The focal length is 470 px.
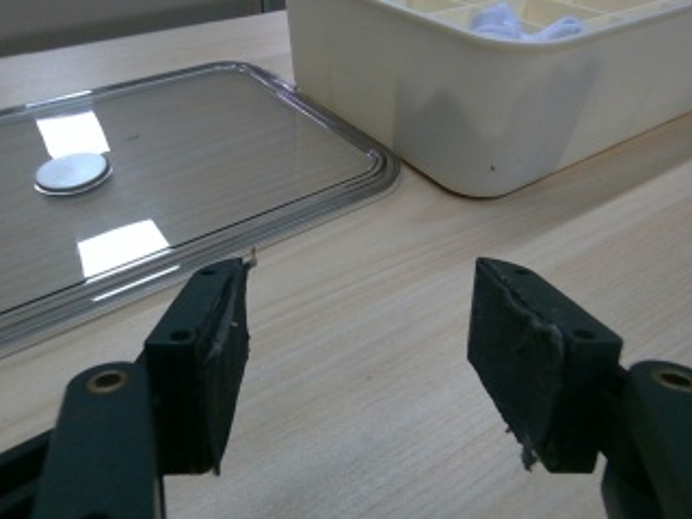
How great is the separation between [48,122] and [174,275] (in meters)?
0.17

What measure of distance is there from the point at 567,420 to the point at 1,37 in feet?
2.57

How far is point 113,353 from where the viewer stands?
6.27 inches

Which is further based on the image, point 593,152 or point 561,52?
point 593,152

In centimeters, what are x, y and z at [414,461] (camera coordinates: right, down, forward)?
(2.0, 5.9, 13.7)

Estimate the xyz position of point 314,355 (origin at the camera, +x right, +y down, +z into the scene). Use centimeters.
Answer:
(-1.1, 3.3, 16.2)

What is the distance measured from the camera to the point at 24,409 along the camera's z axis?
0.14 meters

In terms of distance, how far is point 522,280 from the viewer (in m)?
0.09

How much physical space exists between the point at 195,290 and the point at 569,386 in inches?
2.50

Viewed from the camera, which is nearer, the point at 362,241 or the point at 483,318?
the point at 483,318

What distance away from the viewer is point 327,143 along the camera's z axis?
0.27m

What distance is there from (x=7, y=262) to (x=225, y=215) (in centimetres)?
9.2

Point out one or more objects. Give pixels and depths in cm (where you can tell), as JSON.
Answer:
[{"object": "box wall", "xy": [533, 107], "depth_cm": 20.1}, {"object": "wad", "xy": [513, 20]}, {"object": "disc", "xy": [70, 171], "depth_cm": 23.5}]

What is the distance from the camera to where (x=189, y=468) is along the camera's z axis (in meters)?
0.07

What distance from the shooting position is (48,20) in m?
0.61

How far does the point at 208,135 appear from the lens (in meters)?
0.27

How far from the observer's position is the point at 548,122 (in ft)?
0.71

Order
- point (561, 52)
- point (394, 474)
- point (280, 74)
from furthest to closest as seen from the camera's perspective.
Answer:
point (280, 74) > point (561, 52) > point (394, 474)
